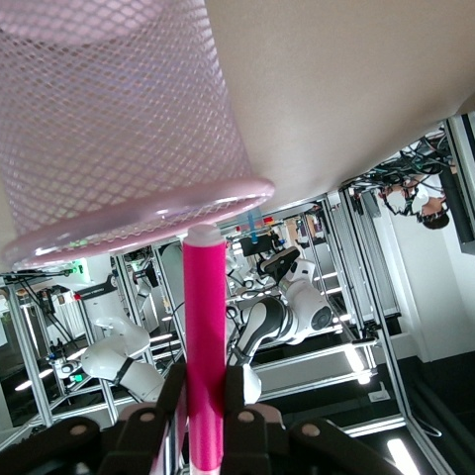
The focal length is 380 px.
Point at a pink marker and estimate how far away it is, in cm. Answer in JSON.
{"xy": [204, 335], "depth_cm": 13.3}
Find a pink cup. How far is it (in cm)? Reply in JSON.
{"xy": [98, 129], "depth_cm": 11.9}
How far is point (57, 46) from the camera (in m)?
0.12
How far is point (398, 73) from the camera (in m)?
0.35
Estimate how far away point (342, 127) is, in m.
0.52
